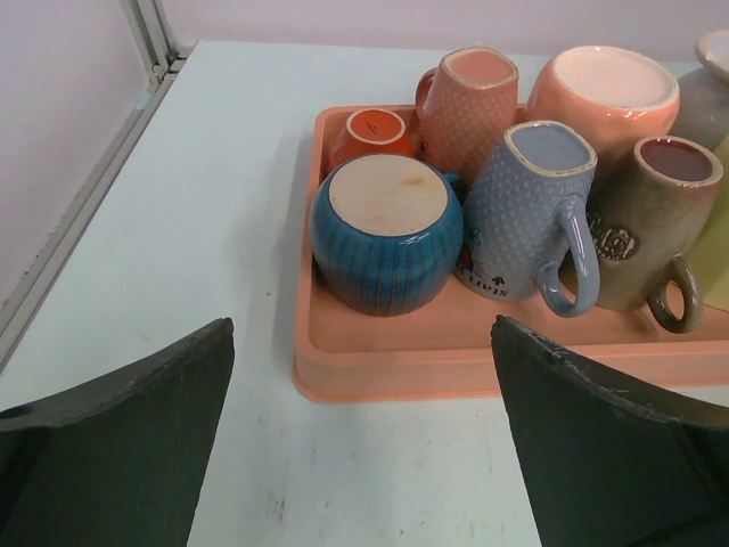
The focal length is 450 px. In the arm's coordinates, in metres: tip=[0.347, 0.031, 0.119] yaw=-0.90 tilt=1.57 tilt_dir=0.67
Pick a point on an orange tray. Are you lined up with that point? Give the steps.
Orange tray: at (431, 352)
Spot straight below the gripper: (364, 442)
Offset right in the picture: about 0.033 m
Offset up in the picture: about 0.032 m
Picture right, in the arm's axes = (cos(yaw), sin(yaw)) = (cos(-0.90), sin(-0.90)) = (0.622, -0.783)
Picture up, in the arm's axes = (-sin(yaw), cos(yaw)) = (0.783, 0.622)
Move = offset right * picture right + offset up * picture up = 0.033 * (0.622, -0.783) + 0.032 * (0.783, 0.622) = (0.046, -0.006) m
New position = tip + move = (0.347, 0.031) + (0.046, -0.006) = (0.393, 0.025) m
Length of the move = sqrt(0.046^2 + (-0.006)^2) = 0.046 m
Lined up (within 0.02 m)? 0.046 >= 0.02, so no
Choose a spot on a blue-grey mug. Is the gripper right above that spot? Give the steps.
Blue-grey mug: at (527, 196)
Spot straight below the gripper: (364, 442)
Offset right in the picture: about 0.081 m
Offset up in the picture: about 0.088 m
Picture right, in the arm's axes = (cos(yaw), sin(yaw)) = (cos(-0.90), sin(-0.90)) = (0.622, -0.783)
Picture up, in the arm's axes = (-sin(yaw), cos(yaw)) = (0.783, 0.622)
Move = offset right * picture right + offset up * picture up = 0.081 * (0.622, -0.783) + 0.088 * (0.783, 0.622) = (0.119, -0.009) m
New position = tip + move = (0.347, 0.031) + (0.119, -0.009) = (0.466, 0.022) m
Length of the move = sqrt(0.119^2 + (-0.009)^2) = 0.119 m
Lined up (within 0.02 m)? 0.119 >= 0.02, so no
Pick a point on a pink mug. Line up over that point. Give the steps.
Pink mug: at (467, 97)
Spot straight below the gripper: (364, 442)
Offset right in the picture: about 0.062 m
Offset up in the picture: about 0.170 m
Picture right, in the arm's axes = (cos(yaw), sin(yaw)) = (cos(-0.90), sin(-0.90)) = (0.622, -0.783)
Picture up, in the arm's axes = (-sin(yaw), cos(yaw)) = (0.783, 0.622)
Move = offset right * picture right + offset up * picture up = 0.062 * (0.622, -0.783) + 0.170 * (0.783, 0.622) = (0.172, 0.057) m
New position = tip + move = (0.347, 0.031) + (0.172, 0.057) = (0.519, 0.088) m
Length of the move = sqrt(0.172^2 + 0.057^2) = 0.181 m
Already lined up (within 0.02 m)? 0.181 >= 0.02, so no
